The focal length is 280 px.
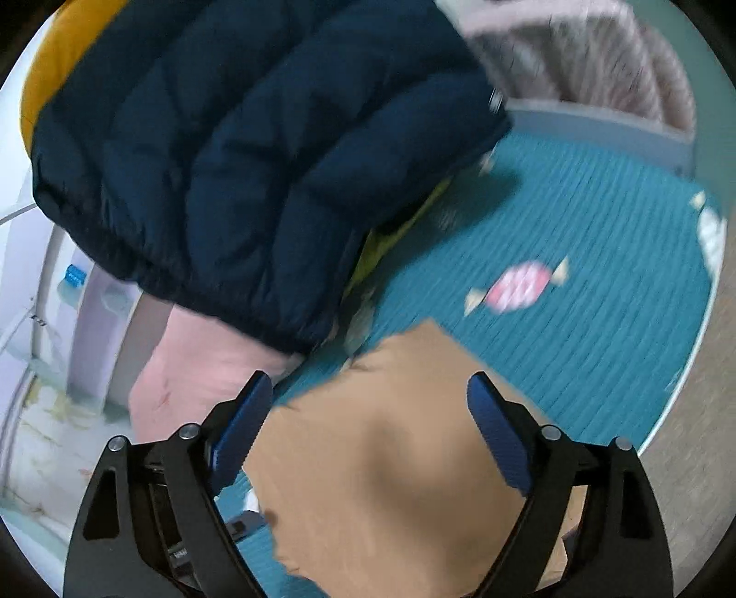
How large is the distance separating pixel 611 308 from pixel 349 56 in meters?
0.40

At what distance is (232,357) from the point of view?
0.49 meters

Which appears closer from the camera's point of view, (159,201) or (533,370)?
(159,201)

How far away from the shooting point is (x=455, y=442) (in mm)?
172

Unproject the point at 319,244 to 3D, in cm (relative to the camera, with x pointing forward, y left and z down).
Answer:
(35.5, 6.1, -7.3)

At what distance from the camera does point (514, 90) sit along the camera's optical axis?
0.40 meters

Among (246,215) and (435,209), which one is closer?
(246,215)

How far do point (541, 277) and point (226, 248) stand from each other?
0.39 meters

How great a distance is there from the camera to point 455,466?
166 millimetres

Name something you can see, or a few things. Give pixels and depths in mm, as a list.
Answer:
- pillow [193, 368]: 510 mm
- navy quilted puffer jacket [239, 152]: 258 mm
- bedspread [575, 322]: 269 mm

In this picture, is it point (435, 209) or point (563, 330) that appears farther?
point (435, 209)

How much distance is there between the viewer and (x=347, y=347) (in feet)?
1.70

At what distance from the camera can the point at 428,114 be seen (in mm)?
273

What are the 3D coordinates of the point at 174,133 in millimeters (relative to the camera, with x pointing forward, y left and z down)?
(209, 204, -177)

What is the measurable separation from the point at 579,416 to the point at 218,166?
0.47 meters

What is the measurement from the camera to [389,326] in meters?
0.47

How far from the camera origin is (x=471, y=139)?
30.2 centimetres

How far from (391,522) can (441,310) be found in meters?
0.30
